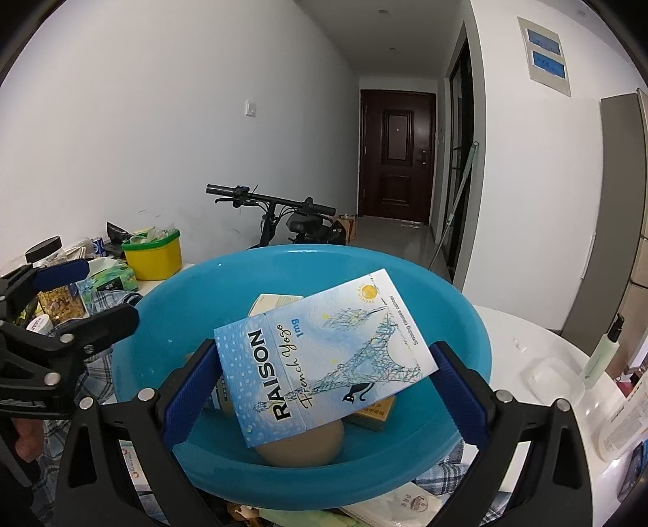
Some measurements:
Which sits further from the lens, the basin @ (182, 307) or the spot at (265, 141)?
The spot at (265, 141)
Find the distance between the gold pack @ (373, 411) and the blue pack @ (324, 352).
Roughly 0.137 m
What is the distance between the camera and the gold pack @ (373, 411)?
Roughly 0.192 m
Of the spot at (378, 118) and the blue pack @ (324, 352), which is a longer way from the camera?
The spot at (378, 118)
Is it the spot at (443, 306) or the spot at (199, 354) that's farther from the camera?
The spot at (443, 306)
